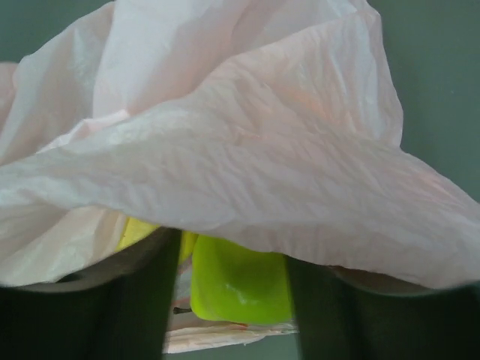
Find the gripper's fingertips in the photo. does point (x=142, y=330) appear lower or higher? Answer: Lower.
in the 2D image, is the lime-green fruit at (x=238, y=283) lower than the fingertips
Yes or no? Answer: Yes.
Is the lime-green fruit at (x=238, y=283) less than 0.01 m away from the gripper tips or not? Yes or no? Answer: No.
